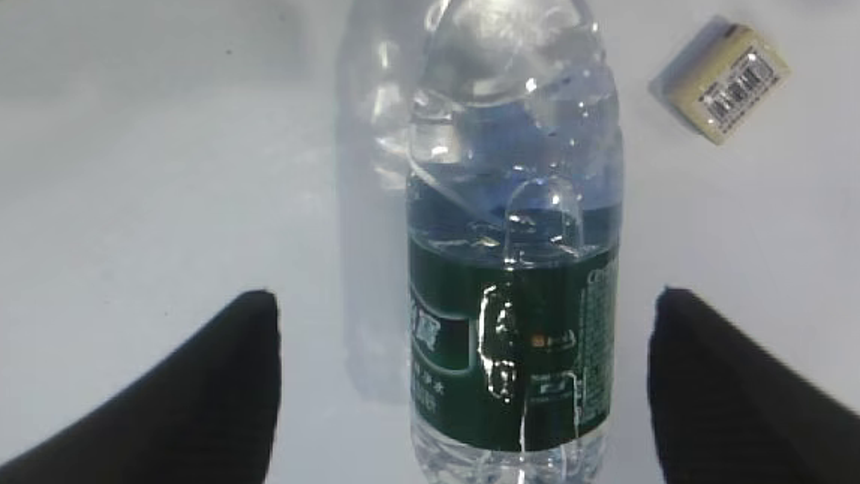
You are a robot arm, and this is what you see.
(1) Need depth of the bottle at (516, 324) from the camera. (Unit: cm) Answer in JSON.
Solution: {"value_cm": 18.8}
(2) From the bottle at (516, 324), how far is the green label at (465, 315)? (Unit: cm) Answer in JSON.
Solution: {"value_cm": 1.3}
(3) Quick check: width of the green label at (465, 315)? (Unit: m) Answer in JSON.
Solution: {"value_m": 0.055}
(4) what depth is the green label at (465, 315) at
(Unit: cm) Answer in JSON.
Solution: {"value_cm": 19.0}
